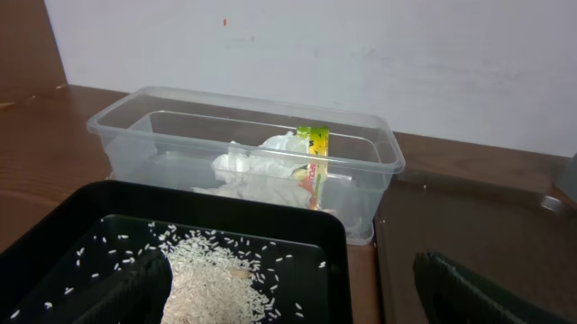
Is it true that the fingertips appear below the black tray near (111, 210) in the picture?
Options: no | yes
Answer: yes
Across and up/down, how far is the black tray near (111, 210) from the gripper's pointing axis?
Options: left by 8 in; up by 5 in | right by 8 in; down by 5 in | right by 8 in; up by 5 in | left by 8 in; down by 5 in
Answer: left by 8 in; down by 5 in
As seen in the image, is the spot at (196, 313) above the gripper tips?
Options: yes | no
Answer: no
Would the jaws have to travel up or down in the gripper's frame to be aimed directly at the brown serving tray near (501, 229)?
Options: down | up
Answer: down
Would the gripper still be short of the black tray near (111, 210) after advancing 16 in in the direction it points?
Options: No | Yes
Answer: No
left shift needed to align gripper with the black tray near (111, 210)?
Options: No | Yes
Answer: Yes
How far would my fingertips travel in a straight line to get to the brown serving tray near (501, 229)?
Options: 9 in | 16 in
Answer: 16 in
